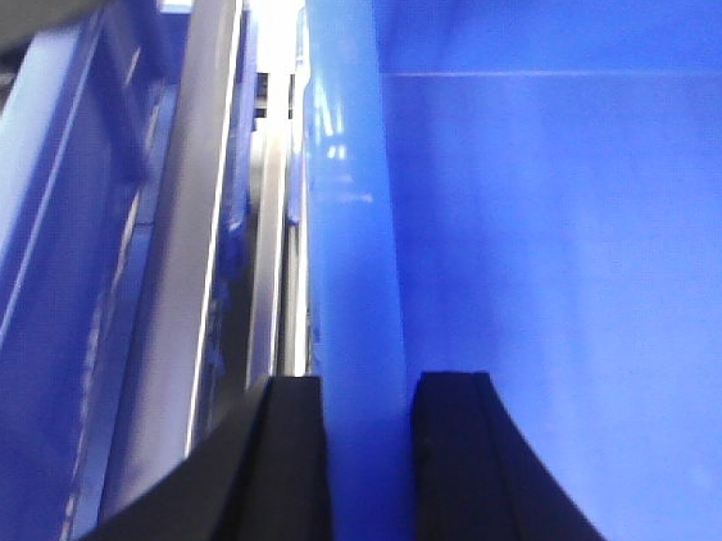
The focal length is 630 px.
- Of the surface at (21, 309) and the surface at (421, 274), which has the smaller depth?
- the surface at (21, 309)
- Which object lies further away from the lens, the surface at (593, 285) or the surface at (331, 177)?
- the surface at (593, 285)
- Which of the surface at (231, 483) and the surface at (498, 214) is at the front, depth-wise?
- the surface at (231, 483)
